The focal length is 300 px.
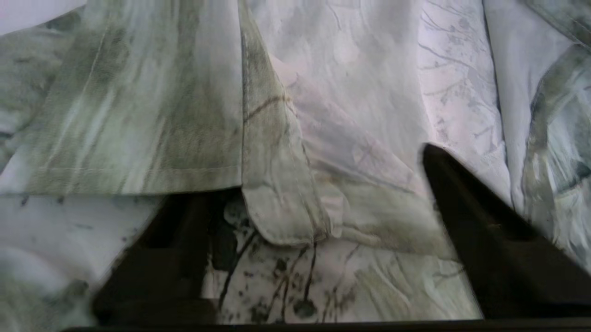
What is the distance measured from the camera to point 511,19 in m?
0.224
